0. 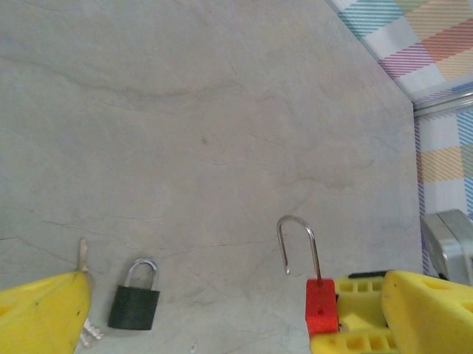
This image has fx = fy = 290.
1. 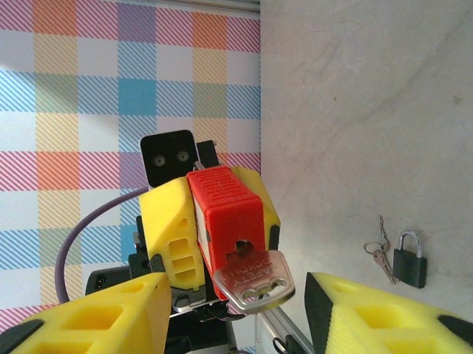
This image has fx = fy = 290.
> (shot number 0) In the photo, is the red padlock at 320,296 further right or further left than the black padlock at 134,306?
right
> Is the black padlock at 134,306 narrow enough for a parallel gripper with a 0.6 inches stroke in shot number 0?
No
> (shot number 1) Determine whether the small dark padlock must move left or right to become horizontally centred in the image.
left
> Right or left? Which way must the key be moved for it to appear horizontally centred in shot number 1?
left
